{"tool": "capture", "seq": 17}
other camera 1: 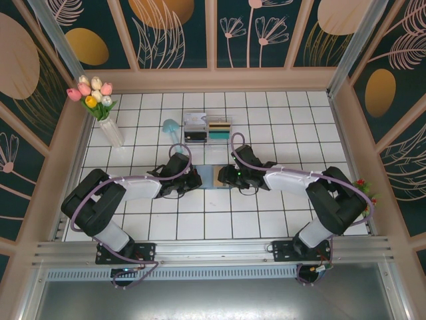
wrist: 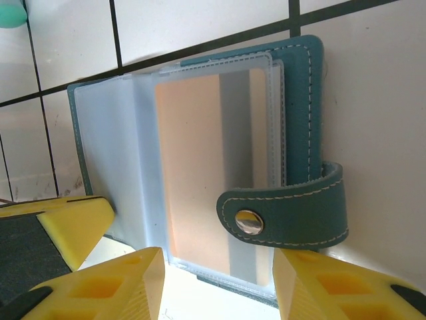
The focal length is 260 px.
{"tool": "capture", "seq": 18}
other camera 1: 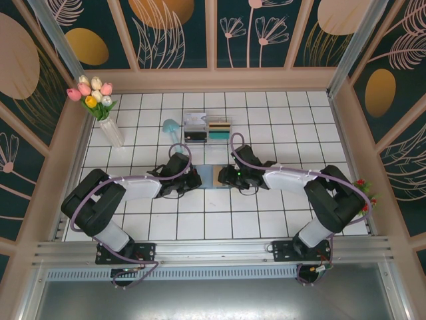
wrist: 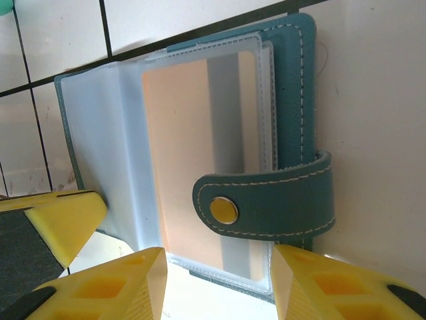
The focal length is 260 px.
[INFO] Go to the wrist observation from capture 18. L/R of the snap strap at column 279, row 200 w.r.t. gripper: right
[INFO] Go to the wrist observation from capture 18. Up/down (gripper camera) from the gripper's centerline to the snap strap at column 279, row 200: up
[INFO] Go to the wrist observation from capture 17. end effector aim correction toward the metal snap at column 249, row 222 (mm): 10 right and 17 up
